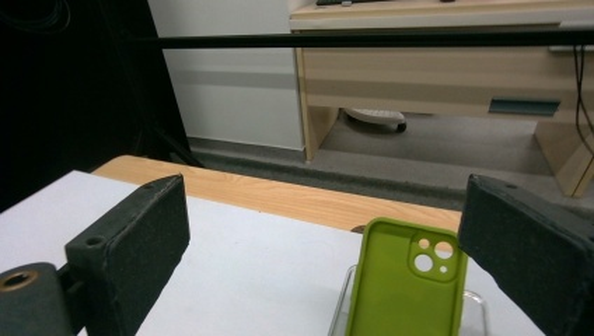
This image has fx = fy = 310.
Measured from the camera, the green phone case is 9.2 inches away.
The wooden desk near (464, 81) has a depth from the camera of 46.6 inches.
